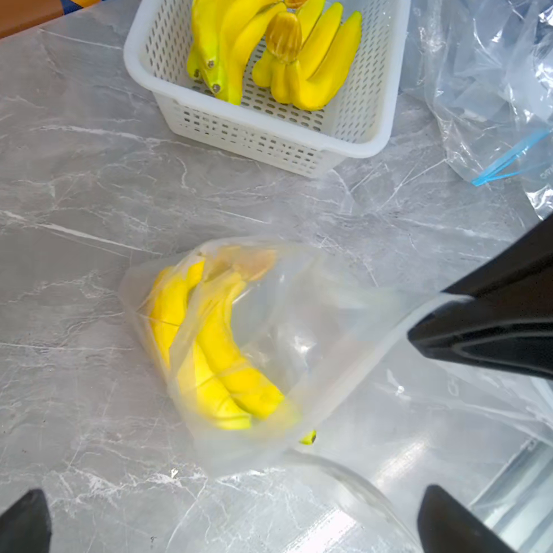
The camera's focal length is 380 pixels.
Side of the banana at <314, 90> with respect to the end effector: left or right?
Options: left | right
right
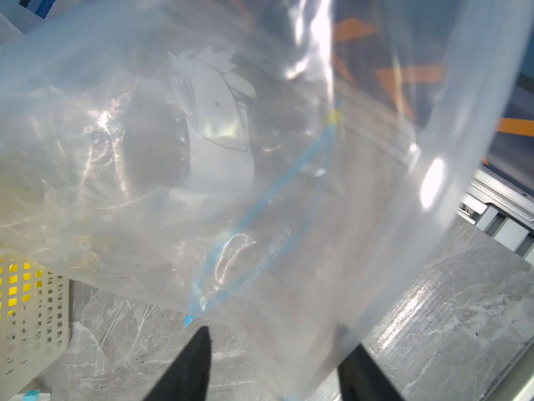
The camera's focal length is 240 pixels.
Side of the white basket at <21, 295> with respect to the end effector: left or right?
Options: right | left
left
